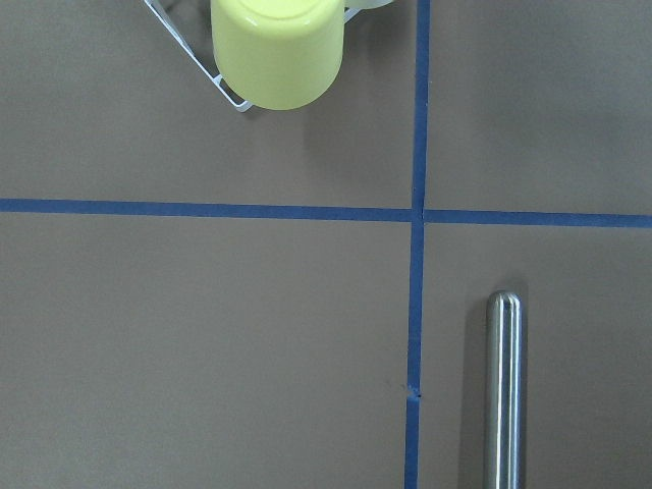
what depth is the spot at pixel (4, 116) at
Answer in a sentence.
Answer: The range from the camera to the spot at pixel (4, 116) is 35.3 centimeters.
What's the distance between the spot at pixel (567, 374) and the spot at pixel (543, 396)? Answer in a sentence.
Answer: The 3D distance between the spot at pixel (567, 374) and the spot at pixel (543, 396) comes to 2.5 centimeters.
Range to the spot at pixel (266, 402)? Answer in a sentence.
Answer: The camera sees the spot at pixel (266, 402) at a depth of 35.8 centimeters.
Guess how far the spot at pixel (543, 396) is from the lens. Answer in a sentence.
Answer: From the viewpoint of this photo, the spot at pixel (543, 396) is 36.1 centimeters away.
